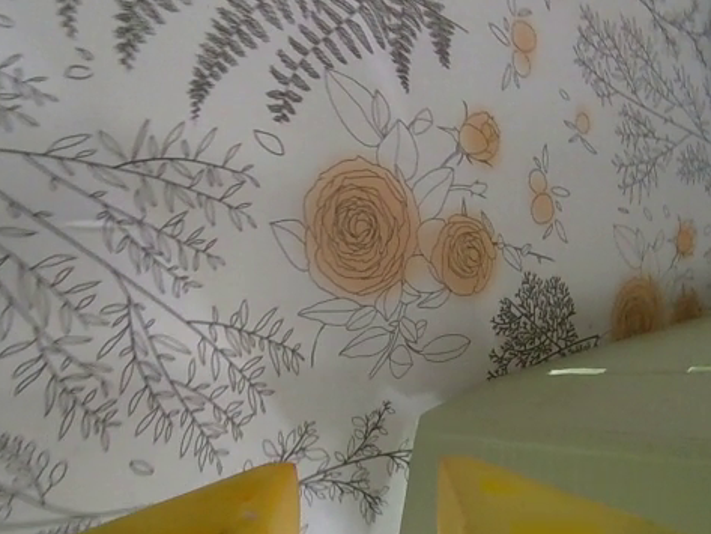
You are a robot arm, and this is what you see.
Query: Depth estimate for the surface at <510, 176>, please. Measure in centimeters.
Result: 20 cm, roughly.
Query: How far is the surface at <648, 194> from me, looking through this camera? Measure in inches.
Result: Around 10 in.
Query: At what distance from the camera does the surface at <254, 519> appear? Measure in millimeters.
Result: I'd estimate 71 mm.
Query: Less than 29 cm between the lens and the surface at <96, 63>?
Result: yes
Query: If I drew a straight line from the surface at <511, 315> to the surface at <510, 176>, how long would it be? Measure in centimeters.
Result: Around 5 cm, point to point.
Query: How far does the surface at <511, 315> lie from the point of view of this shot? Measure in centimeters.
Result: The camera is 20 cm from the surface at <511, 315>.
